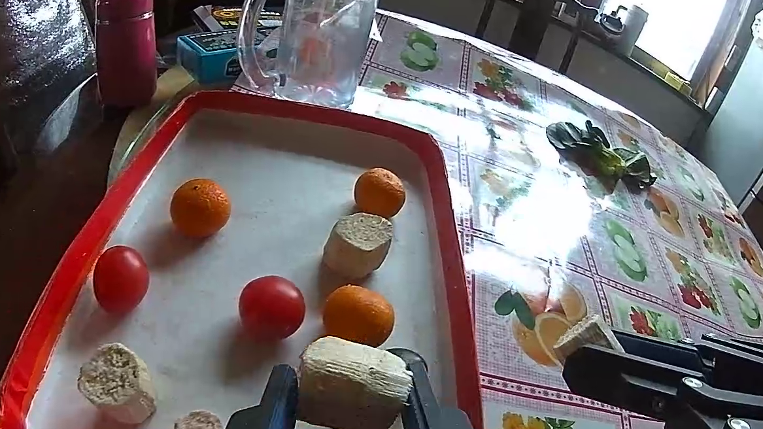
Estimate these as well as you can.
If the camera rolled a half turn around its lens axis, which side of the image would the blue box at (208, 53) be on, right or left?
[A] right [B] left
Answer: [A]
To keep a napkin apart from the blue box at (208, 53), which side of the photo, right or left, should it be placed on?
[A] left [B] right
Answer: [B]
